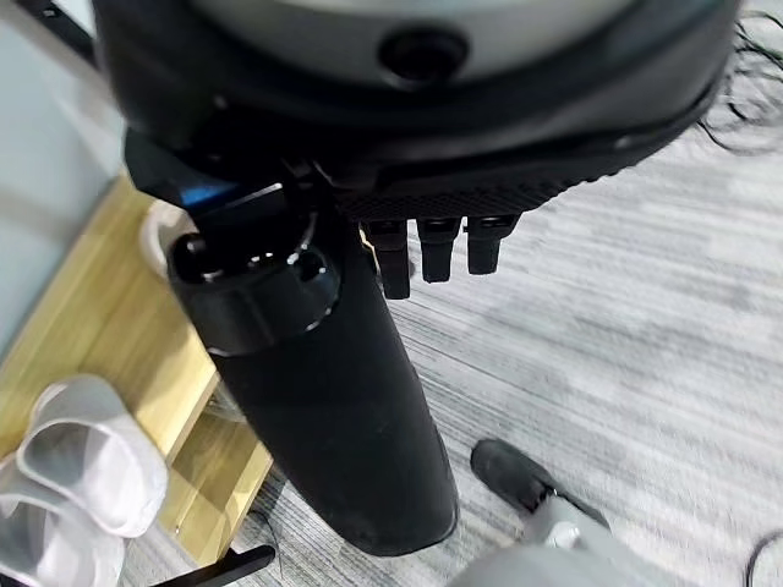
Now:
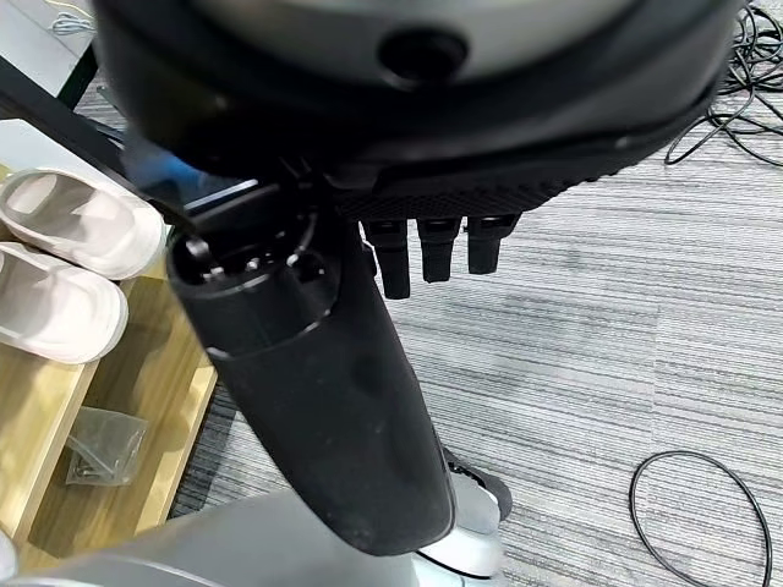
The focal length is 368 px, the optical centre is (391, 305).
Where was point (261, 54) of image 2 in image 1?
on the gripper
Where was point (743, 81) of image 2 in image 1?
out of view
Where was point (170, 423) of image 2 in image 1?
hidden
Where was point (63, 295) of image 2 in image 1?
hidden
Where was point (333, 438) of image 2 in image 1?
on the gripper
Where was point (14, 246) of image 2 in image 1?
hidden
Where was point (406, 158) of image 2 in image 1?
on the gripper
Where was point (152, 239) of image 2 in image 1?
hidden
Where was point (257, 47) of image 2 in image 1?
on the gripper
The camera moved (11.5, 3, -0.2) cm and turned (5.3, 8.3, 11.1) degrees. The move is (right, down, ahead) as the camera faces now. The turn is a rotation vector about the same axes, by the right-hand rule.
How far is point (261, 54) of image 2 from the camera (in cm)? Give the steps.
Match in image 1: it moves with the camera, so can't triangulate
Depth ≈ 3.9 cm
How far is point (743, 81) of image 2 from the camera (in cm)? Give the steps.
Match in image 1: out of view, so can't triangulate
Depth ≈ 56.7 cm
